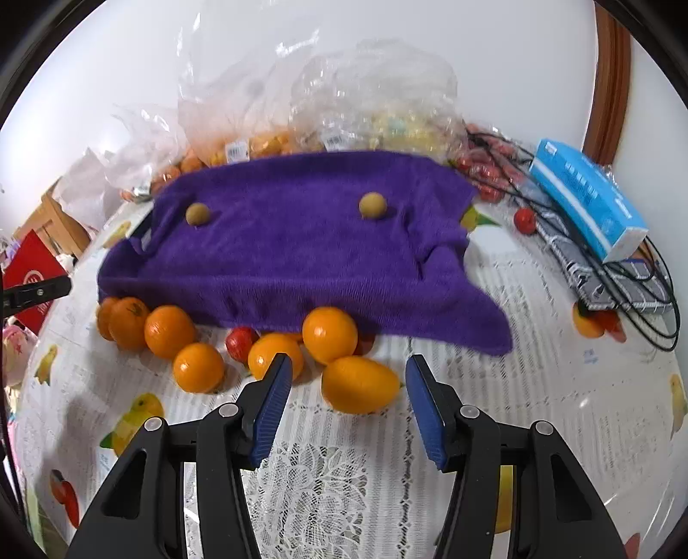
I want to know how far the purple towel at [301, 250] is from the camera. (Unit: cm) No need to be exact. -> Looks like 22 cm.
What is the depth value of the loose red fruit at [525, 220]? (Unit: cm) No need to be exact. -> Looks like 22 cm.
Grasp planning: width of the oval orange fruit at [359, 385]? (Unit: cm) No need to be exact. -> It's about 4 cm across.
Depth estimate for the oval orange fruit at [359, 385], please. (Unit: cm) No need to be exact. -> Around 13 cm.
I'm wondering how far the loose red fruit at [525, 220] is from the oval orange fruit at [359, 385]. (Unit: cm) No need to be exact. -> It comes to 23 cm.
